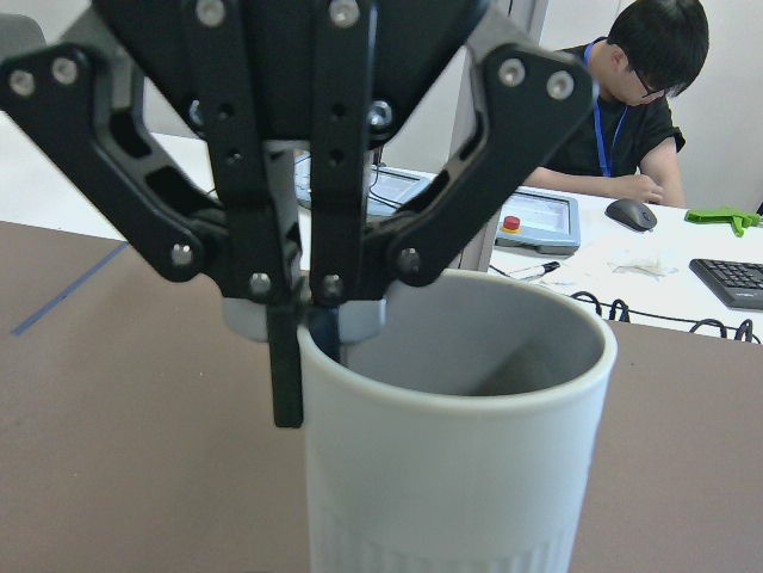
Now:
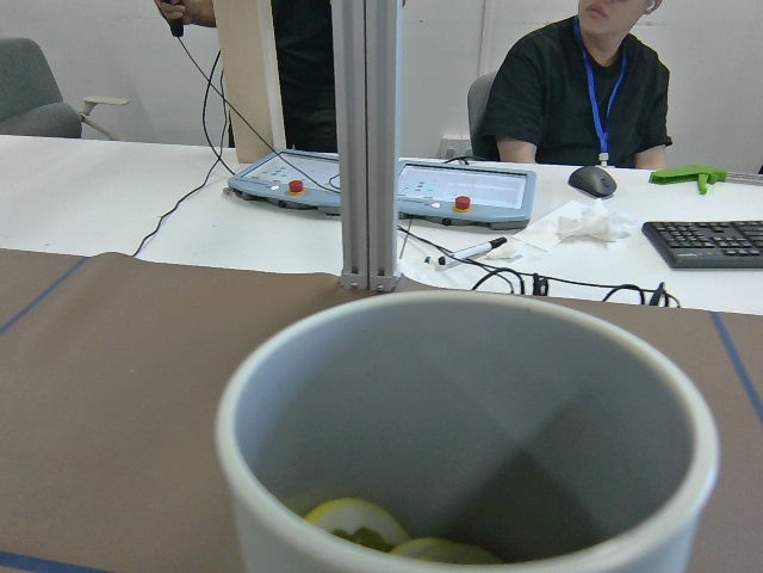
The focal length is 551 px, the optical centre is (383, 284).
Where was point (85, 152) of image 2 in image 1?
hidden
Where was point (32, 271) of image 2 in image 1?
[65, 252]
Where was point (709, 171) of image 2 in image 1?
[743, 214]
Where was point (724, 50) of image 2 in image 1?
[726, 104]
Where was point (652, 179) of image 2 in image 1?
[688, 217]
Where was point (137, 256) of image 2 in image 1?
hidden
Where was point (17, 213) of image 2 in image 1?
[23, 192]
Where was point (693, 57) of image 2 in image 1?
[696, 108]
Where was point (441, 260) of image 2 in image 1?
hidden
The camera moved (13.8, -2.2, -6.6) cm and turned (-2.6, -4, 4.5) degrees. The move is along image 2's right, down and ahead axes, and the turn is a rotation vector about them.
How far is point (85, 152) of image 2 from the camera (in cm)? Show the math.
In image 1: hidden, so can't triangulate
Depth by eye ≈ 138.0 cm
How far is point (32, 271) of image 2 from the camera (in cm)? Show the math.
In image 1: (65, 252)
Lens distortion: small
Corrected for the turn = (65, 252) rotated by (2.6, 4, -4.5) degrees = (111, 251)
Shift in x = 111 - 32 = 79 px
Pixels from centre = 111 - 383 = -272 px
Depth = (focal length * move right - pixels from centre * move ahead) / shift = (551 * 13.8 - (-272) * (-6.6)) / 79 = (7603.8 - 1795.2) / 79 = 5808.6 / 79 = 73.5 cm
